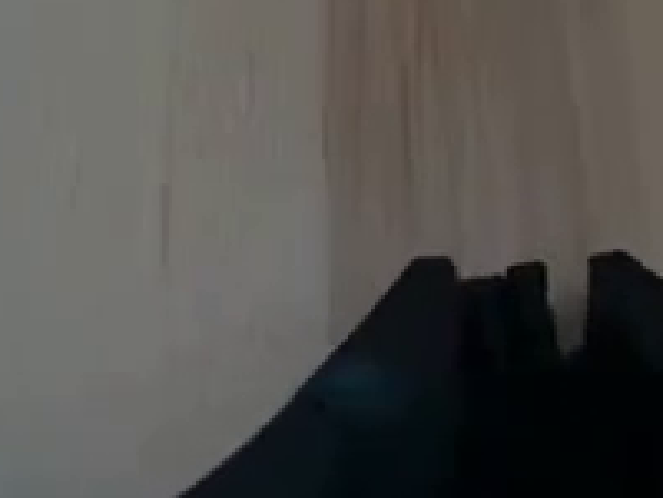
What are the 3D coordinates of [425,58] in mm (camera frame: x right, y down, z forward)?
(10, -19, 108)

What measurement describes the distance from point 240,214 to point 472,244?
0.023 m

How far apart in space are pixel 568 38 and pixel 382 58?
0.019 m

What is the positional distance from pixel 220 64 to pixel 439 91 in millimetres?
23

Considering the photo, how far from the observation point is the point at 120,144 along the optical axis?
4.30 inches

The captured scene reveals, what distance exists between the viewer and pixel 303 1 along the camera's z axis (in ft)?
0.365

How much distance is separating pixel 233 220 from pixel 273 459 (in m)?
0.041

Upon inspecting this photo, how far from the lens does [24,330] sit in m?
0.105

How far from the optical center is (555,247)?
0.101 m

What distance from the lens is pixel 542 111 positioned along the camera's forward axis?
0.105m

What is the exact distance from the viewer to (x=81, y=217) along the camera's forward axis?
0.108 m

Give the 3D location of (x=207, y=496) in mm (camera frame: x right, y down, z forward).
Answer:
(-7, 14, 65)

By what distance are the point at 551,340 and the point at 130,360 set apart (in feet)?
0.127

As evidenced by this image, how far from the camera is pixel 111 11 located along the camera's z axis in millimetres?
114

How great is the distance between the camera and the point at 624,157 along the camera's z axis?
0.102m

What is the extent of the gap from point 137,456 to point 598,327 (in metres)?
0.043

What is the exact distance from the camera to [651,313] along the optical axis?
89mm

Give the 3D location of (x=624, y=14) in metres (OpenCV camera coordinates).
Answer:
(0.030, -0.024, 0.106)
